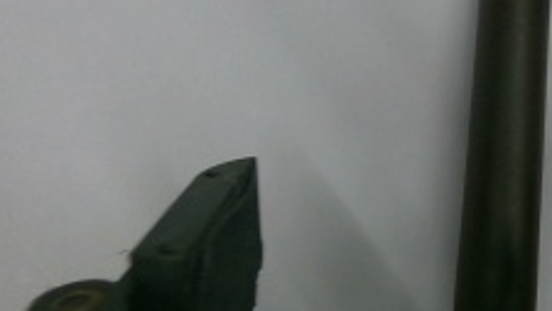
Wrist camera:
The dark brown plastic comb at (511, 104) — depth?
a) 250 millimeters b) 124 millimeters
b
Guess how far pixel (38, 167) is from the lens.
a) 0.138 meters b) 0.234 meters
a
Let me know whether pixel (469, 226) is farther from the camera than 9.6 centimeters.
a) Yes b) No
a
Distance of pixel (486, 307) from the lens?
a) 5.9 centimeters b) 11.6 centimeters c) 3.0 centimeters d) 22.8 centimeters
b
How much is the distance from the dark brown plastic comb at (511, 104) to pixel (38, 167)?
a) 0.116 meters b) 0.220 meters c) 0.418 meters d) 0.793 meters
a
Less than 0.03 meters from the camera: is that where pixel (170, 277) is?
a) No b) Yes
a
